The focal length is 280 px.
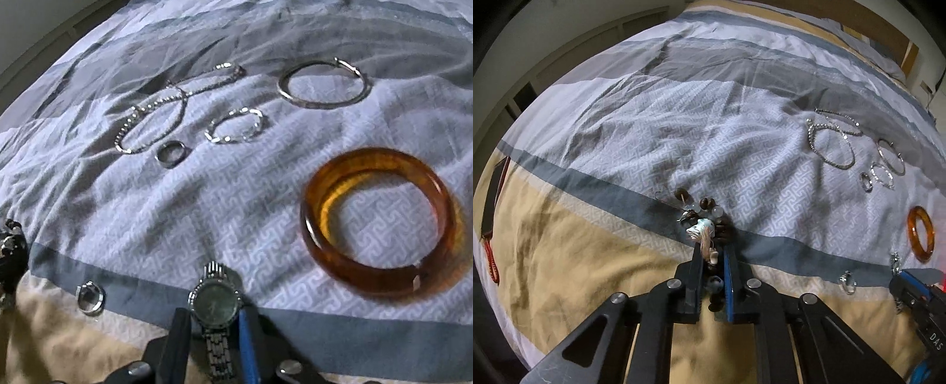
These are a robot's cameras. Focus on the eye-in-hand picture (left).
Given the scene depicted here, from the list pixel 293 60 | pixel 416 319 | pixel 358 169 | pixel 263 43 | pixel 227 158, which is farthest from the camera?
pixel 263 43

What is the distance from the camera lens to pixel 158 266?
13.8cm

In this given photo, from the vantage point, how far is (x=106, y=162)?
0.20 meters

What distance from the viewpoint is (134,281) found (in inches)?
5.40

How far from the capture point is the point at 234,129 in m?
0.18

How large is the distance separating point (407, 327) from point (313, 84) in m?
0.17

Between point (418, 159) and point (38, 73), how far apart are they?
5.094 feet

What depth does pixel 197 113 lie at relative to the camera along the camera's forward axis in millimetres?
206

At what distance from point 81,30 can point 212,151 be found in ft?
5.45

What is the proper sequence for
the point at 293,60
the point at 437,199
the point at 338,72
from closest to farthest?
the point at 437,199
the point at 338,72
the point at 293,60

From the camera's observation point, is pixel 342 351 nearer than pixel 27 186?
Yes

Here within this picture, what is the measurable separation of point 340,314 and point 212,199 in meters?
0.09

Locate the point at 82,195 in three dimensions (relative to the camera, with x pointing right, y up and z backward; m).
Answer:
(-0.113, 0.001, -0.186)

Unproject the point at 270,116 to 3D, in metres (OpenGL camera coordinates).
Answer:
(0.023, 0.051, -0.181)

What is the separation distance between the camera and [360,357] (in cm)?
8.4

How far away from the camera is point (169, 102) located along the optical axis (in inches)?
9.23

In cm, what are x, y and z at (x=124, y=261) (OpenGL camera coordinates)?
(-6.3, -3.8, -14.5)

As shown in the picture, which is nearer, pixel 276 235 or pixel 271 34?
pixel 276 235

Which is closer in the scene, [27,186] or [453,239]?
[453,239]

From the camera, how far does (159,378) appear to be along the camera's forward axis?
0.220 feet

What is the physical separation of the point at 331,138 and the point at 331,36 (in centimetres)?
16.1

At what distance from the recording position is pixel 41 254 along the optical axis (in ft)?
0.54

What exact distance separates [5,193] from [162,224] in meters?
0.24
